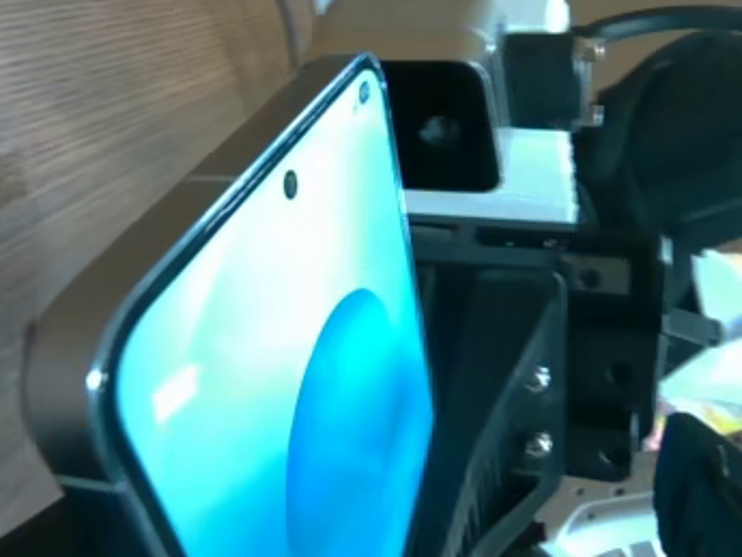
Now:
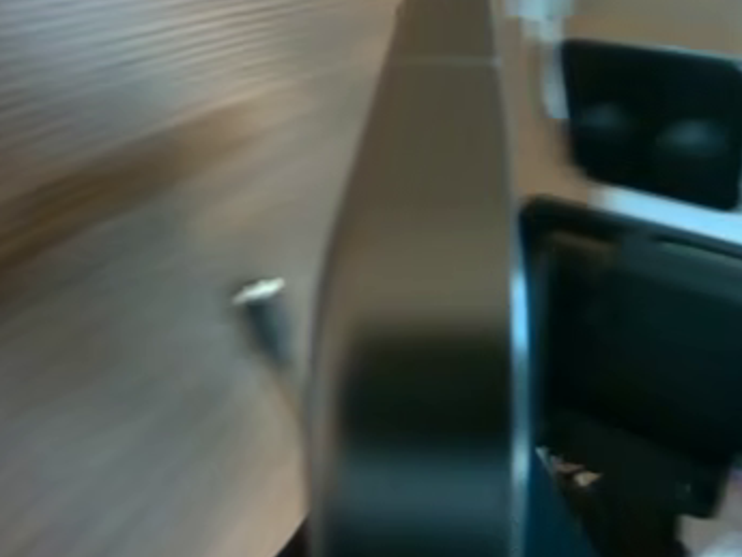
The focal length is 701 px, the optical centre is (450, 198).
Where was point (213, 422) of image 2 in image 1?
[27, 456]
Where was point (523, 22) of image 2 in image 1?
hidden
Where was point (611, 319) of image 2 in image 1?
hidden
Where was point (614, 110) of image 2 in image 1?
moved
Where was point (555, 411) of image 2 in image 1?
hidden
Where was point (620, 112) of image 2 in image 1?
moved
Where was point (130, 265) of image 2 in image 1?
out of view
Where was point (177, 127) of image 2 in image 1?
out of view
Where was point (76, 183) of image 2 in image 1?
out of view
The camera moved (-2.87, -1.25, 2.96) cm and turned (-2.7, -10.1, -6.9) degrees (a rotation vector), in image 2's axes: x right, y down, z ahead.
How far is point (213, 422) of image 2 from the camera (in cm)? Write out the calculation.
In image 1: (27, 456)
Lens distortion: small
With the camera's turn undone = (27, 456) rotated by (2.7, 10.1, 6.9) degrees = (163, 359)
Disparity in y = 359 − 422 = -63 px
Pixels from centre = 359 − 198 = 161 px
Depth = (focal length × move down − pixels from centre × move ahead) ÷ disparity = (701 × (-1.25) − 161 × 2.96) ÷ (-63) = (-876.25 − 476.56) ÷ (-63) = -1352.81 ÷ (-63) = 21.5 cm
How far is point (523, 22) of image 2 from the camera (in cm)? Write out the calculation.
In image 1: hidden, so can't triangulate
Depth by eye ≈ 51.6 cm
